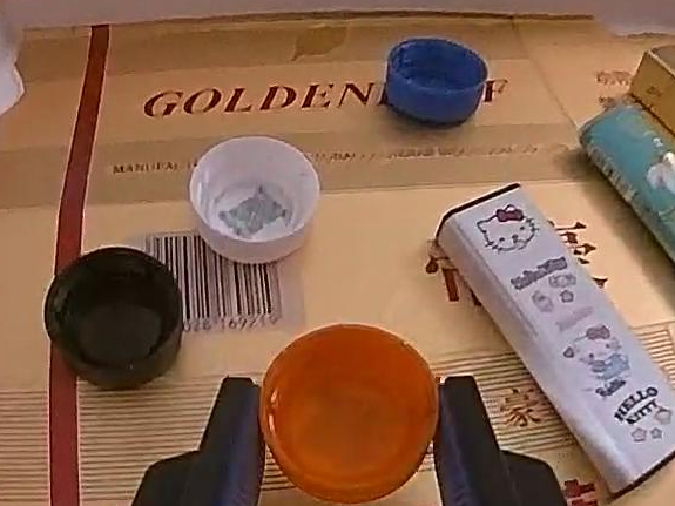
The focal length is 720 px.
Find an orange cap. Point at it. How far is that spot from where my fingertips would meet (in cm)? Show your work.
Where the fingertips would meet: pixel (351, 399), depth ≈ 13.1 cm
Orange cap: pixel (350, 400), depth ≈ 12.3 cm
Forward = object depth - fingertip depth = 12.3 - 13.1 = -0.8 cm
Right of the fingertips ≈ 0.0 cm
Down from the fingertips ≈ -0.2 cm
Total distance = sqrt(forward^2 + right^2 + down^2) = sqrt((-0.8)^2 + 0.0^2 + (-0.2)^2) = 0.8 cm
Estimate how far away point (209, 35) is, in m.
0.23
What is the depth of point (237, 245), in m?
0.16
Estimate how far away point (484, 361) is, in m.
0.16
